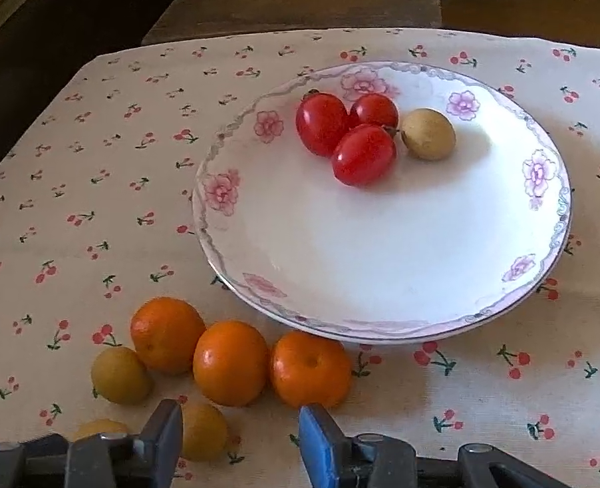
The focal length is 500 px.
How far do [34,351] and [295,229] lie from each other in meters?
0.153

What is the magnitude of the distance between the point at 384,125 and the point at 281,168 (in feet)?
0.201

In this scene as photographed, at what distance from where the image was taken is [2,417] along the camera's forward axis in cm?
21.0

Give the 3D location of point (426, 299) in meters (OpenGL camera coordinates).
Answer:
(0.055, -0.023, -0.211)

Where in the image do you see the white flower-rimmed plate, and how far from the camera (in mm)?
(368, 262), 232 mm

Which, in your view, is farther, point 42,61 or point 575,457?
point 42,61

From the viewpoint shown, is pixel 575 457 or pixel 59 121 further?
pixel 59 121

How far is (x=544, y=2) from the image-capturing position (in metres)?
0.820

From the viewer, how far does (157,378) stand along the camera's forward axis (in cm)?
21.5

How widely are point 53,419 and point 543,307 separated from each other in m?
0.238

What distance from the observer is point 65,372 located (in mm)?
223

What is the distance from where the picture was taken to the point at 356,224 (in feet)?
0.807

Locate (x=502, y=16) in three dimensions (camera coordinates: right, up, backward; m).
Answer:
(0.384, 0.427, -0.800)

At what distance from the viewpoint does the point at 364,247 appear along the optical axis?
0.778ft

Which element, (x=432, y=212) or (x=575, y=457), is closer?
(x=575, y=457)

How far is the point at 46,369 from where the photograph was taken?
22.5 cm

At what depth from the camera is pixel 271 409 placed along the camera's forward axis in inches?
7.87

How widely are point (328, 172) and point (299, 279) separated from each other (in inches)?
2.78

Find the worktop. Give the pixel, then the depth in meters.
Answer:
(567,402), 0.180 meters
